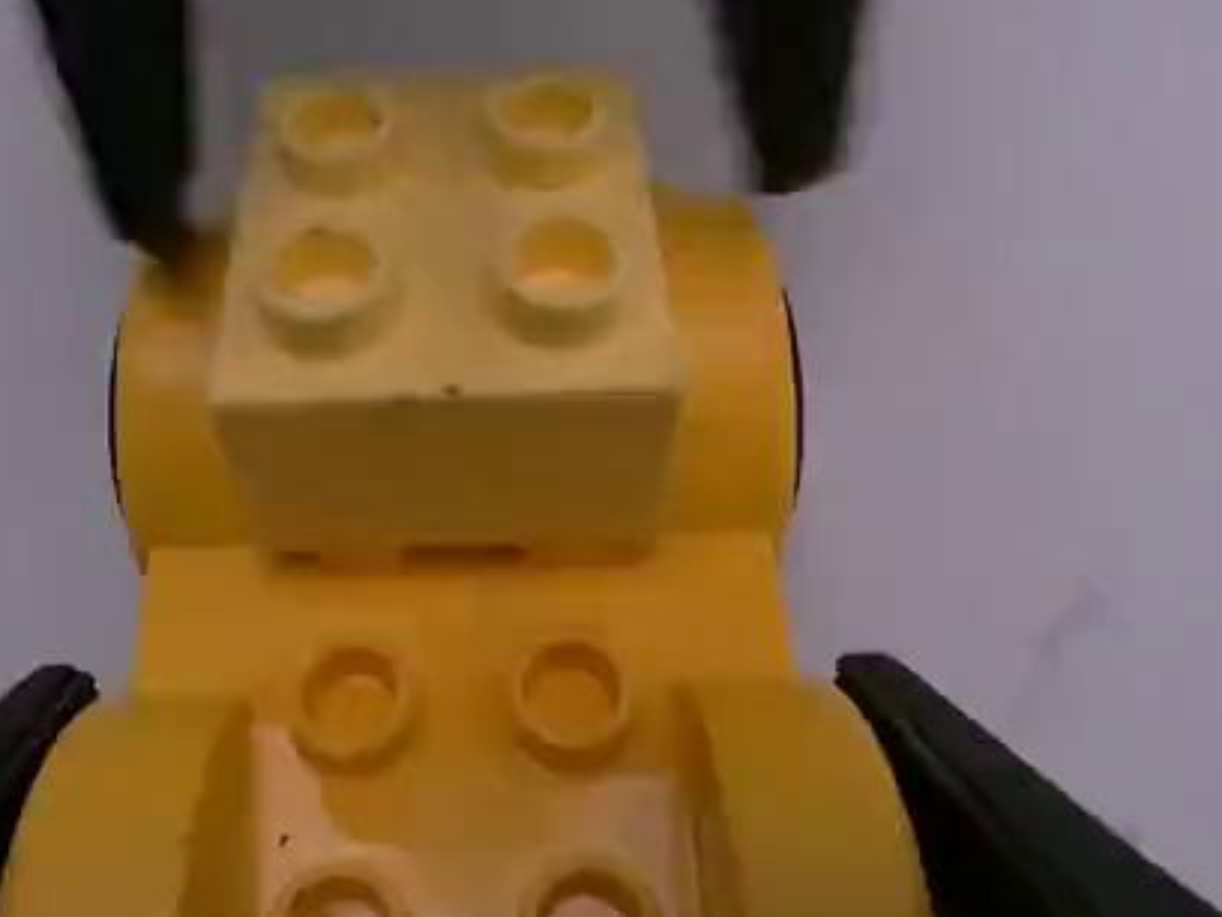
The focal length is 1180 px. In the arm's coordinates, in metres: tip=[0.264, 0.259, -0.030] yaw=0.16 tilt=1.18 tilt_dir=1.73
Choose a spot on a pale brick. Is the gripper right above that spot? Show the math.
Pale brick: pixel (450, 439)
Spot straight below the gripper: (476, 732)
Error right in the picture ≈ -0.002 m
Error up in the picture ≈ 0.009 m
Picture right, in the arm's axes = (cos(yaw), sin(yaw)) = (cos(0.16), sin(0.16)) = (0.987, 0.159)
Picture up, in the arm's axes = (-sin(yaw), cos(yaw)) = (-0.159, 0.987)
Move = error right × picture right + error up × picture up = -0.002 × (0.987, 0.159) + 0.009 × (-0.159, 0.987) = (-0.003, 0.009) m
Goal = tip + move = (0.264, 0.259) + (-0.003, 0.009) = (0.261, 0.268) m
Distance to move = √((-0.003)² + 0.009²) = 0.009 m
Lined up (within 0.02 m)? 0.009 < 0.02, so yes
